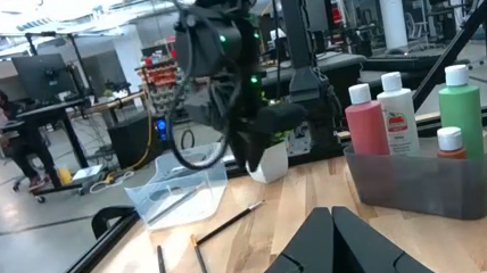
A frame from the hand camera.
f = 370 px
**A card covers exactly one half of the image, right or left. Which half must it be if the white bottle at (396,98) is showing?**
left

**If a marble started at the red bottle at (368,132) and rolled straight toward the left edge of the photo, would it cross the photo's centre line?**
yes

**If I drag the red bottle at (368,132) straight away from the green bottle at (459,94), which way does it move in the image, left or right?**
left

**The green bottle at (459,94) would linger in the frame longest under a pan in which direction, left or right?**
right

